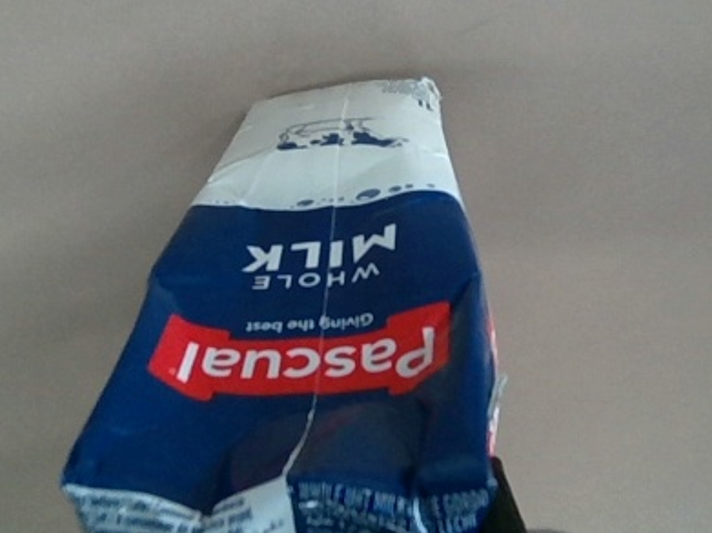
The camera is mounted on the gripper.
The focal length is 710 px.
depth reading for pixel (696, 122) (inches): 11.2
pixel (476, 100) to pixel (228, 444) dist (inches): 8.1
pixel (228, 444) camera depth (inches): 4.4
distance camera to pixel (279, 499) (inches): 3.9
pixel (539, 437)/pixel (454, 191) farther from lens: pixel (539, 437)
pixel (701, 157) z distance from camera (inches): 11.5
pixel (454, 191) → pixel (701, 157) length (inches): 6.3
viewer distance to pixel (476, 100) (inches): 11.0
